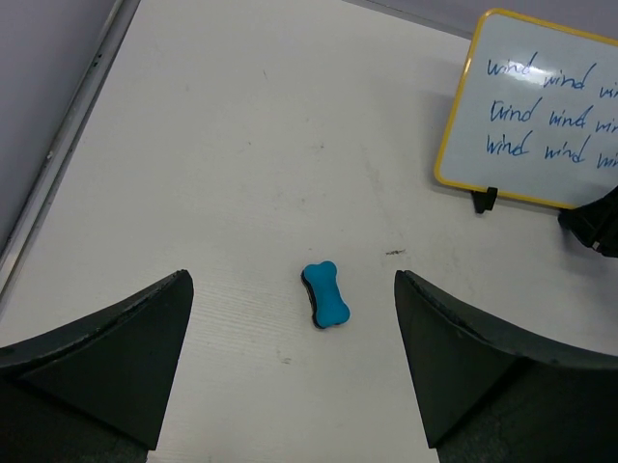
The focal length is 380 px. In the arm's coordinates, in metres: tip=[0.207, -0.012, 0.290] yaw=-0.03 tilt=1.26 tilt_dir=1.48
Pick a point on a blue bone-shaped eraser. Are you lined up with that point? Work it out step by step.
Blue bone-shaped eraser: pixel (325, 294)
Going straight down, the gripper lands at: (250, 343)
Error right in the picture ≈ 0.076 m
Error up in the picture ≈ 0.053 m
Picture right, in the arm's axes = (cos(yaw), sin(yaw)) = (cos(-0.03), sin(-0.03)) = (1.000, -0.030)
Picture up, in the arm's axes = (-sin(yaw), cos(yaw)) = (0.030, 1.000)
Move = error right × picture right + error up × picture up = 0.076 × (1.000, -0.030) + 0.053 × (0.030, 1.000) = (0.078, 0.051) m
Goal = tip + move = (0.207, -0.012) + (0.078, 0.051) = (0.285, 0.039) m
Length of the move = √(0.078² + 0.051²) = 0.093 m
Lined up (within 0.02 m)? 0.093 ≥ 0.02, so no
